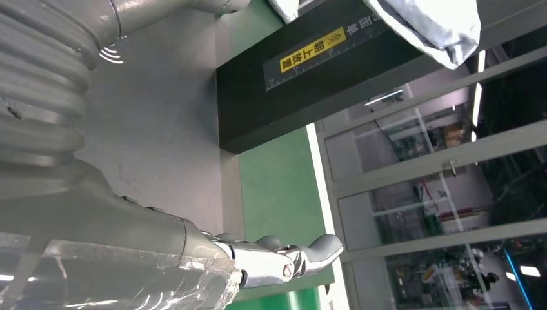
pixel column 342, row 262 camera distance: 1.77 meters
